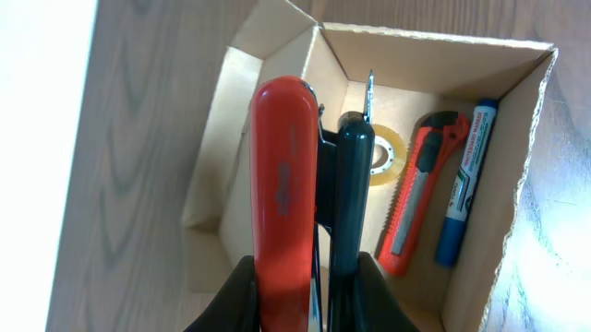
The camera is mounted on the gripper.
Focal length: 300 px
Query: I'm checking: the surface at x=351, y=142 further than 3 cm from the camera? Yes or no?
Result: Yes.
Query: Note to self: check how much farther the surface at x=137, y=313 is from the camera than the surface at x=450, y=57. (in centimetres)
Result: by 15.9 cm
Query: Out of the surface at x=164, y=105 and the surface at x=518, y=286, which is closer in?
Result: Going with the surface at x=518, y=286.
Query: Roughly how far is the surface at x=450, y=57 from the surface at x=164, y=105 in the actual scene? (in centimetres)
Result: ~32.0 cm
